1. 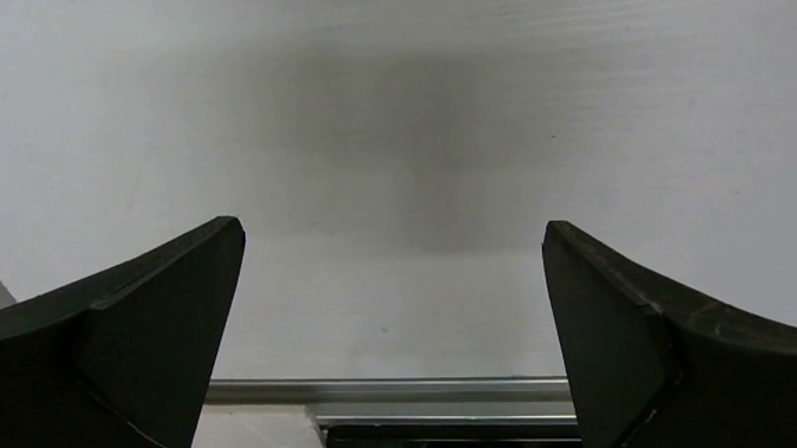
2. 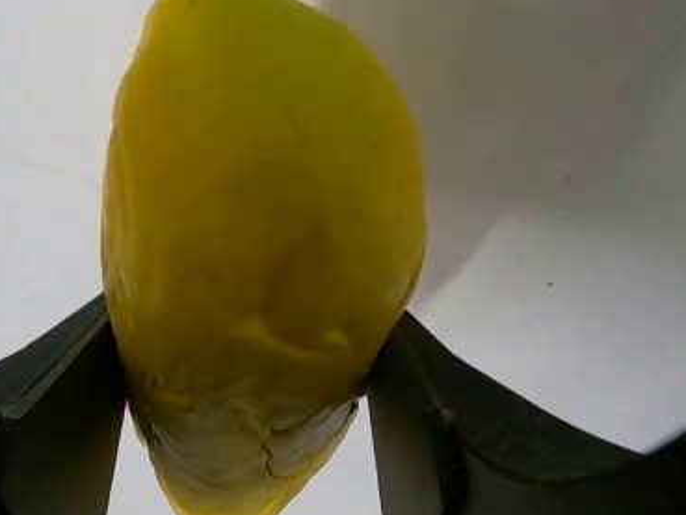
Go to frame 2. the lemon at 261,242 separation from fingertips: 6cm
